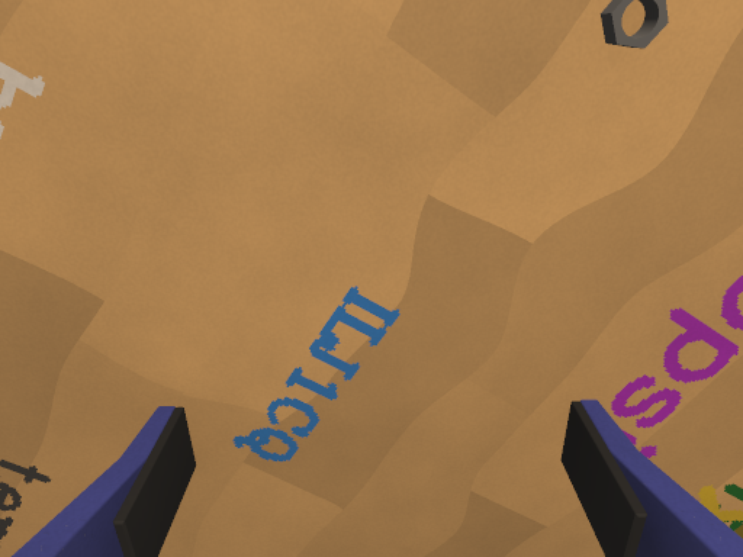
Does aligning the hand with the nut near column 646, row 29 involve moving right?
Answer:
Yes.
Looking at the image, is the surface at column 457, row 540 situated on the gripper's left or right?
Answer:
right
Ignoring left-right and up-down, how far ahead of the fingers along the approach axis is the surface at column 457, row 540? I need it in cm. Just the number.
Answer:
0.5
Let me know if the surface at column 485, row 540 or the surface at column 727, row 457 is nearer to the fingertips.
Answer:
surface at column 485, row 540
